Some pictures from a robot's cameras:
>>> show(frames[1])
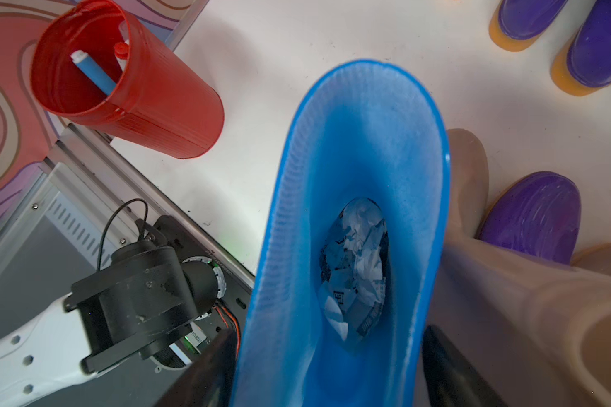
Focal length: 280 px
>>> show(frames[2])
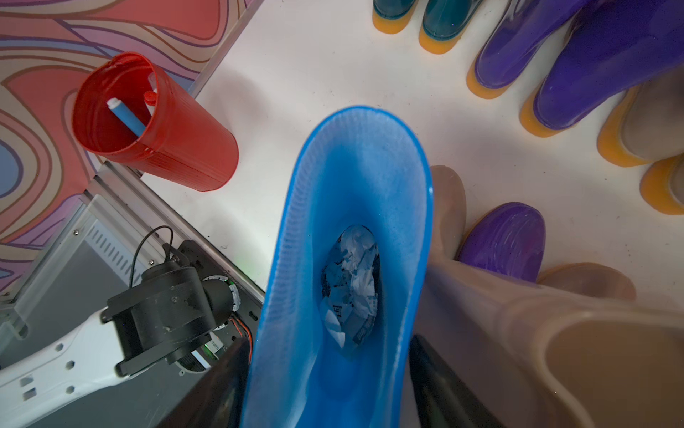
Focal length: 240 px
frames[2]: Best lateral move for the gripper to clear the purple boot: left.
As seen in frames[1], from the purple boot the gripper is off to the left.
